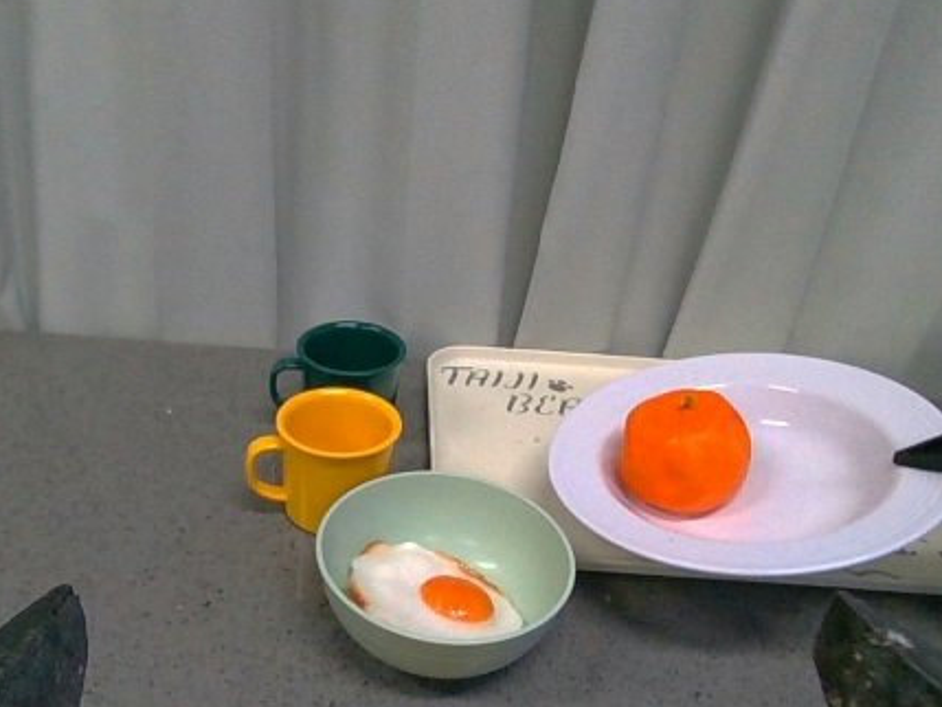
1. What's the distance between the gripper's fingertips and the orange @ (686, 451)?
39.5 cm.
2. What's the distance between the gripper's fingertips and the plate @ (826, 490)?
43.4 cm.
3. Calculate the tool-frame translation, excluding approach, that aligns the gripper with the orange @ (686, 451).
Right 16.1 cm; down 16.1 cm.
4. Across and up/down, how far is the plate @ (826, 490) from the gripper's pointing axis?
Right 23.8 cm; down 18.0 cm.
